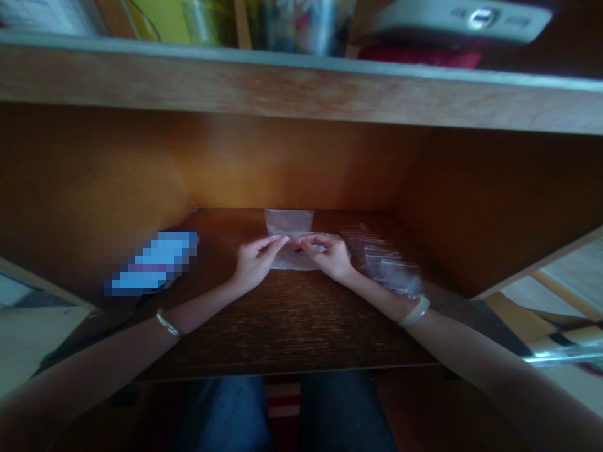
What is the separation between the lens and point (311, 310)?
303 millimetres

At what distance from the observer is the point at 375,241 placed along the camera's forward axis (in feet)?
1.41

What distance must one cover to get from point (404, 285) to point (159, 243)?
1.428ft

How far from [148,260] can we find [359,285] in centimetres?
33.9

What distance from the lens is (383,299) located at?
280mm

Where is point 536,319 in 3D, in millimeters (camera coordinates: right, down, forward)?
(494, 262, 405)

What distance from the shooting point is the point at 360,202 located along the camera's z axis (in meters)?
0.56

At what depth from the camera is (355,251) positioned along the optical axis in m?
0.42

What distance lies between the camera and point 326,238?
0.34 meters

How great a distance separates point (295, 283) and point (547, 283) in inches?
20.00

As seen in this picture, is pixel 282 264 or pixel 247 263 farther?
pixel 282 264

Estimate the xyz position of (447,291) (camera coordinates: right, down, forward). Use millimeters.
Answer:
(260, 155, 347)

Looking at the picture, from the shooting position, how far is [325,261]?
1.031 feet

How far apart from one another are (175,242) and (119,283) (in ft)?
0.35

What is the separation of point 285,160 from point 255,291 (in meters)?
0.38

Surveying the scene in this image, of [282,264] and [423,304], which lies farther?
[282,264]

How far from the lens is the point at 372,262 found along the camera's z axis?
1.252ft

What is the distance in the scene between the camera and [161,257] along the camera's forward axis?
0.34 m

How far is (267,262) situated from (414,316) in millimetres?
223

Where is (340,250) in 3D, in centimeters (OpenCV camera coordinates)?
(6.4, 5.2, 32.3)
